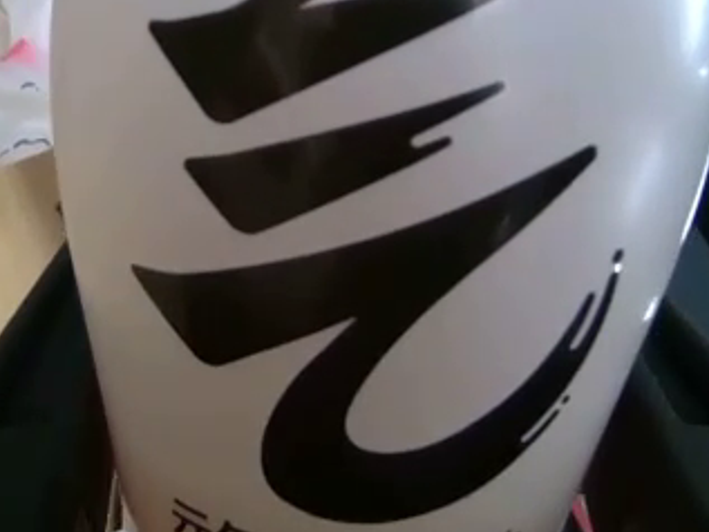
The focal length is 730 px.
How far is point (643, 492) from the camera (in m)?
0.08
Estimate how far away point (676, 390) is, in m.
0.09
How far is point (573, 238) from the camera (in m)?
0.07
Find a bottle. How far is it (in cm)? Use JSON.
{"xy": [392, 32], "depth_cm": 5.8}
